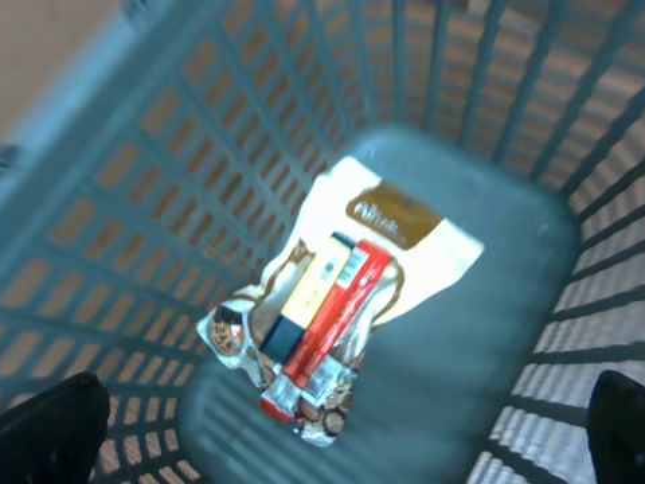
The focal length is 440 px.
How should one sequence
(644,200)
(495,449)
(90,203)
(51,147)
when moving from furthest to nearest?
1. (495,449)
2. (644,200)
3. (90,203)
4. (51,147)

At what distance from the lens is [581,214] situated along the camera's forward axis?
354 millimetres

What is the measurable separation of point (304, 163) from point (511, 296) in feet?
0.691

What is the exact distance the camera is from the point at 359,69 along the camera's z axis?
36.3cm

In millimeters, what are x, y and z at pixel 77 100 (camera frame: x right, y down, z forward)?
(-111, -64, 199)

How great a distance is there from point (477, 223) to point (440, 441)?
18.7 centimetres

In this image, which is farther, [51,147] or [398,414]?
[398,414]

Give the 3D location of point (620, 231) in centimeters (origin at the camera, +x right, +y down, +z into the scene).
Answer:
(20.6, -0.7, 29.4)

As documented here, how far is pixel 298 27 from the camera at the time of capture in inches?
11.50

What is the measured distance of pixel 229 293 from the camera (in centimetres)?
37.8

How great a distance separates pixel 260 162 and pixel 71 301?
0.157m

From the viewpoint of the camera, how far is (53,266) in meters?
0.224

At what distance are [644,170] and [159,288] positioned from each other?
1.082 feet

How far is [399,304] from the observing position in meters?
0.368

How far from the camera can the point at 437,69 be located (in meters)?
0.338

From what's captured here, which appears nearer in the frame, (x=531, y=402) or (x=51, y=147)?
(x=51, y=147)

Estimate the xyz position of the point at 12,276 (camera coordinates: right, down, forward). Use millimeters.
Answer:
(-146, 16, 209)

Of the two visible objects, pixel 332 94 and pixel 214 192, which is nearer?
pixel 214 192

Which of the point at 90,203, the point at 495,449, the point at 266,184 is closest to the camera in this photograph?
the point at 90,203

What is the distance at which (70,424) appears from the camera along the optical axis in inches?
3.26

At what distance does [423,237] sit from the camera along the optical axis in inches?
14.58

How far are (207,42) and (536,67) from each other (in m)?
0.209

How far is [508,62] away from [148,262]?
27.5 centimetres
